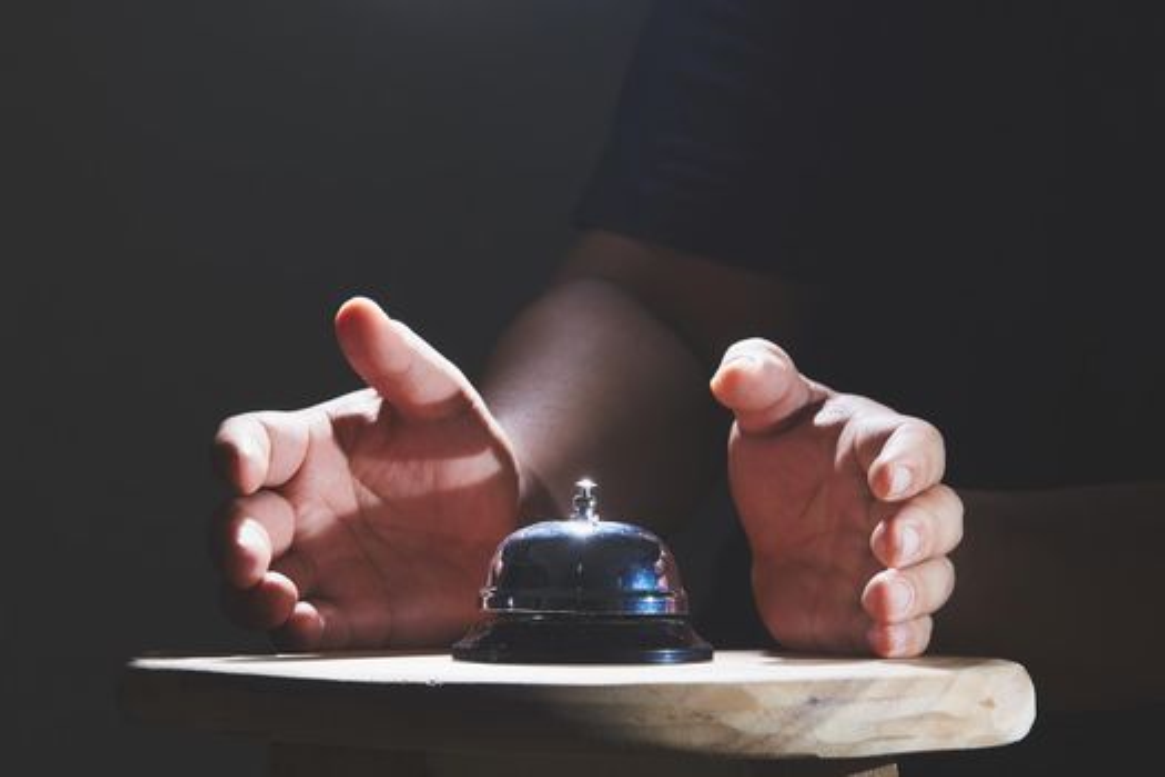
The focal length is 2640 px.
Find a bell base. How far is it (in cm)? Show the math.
Pixel: (582, 640)
Edges: (458, 642), (711, 647)
Size in the image = √((711 − 458)² + (647 − 642)²) = 253 px
True size ≈ 8.4 cm
Depth = focal length × true size / size in the image = 2640 × 8.4 / 253 = 87.7 cm
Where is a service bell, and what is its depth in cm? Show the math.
Pixel: (582, 596)
Edges: (482, 596), (686, 596)
Size in the image = 686 − 482 = 204 px
True size ≈ 6.8 cm
Depth = focal length × true size / size in the image = 2640 × 6.8 / 204 = 88.0 cm
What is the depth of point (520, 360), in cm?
115.8
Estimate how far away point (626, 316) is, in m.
1.220
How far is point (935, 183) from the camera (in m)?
1.304
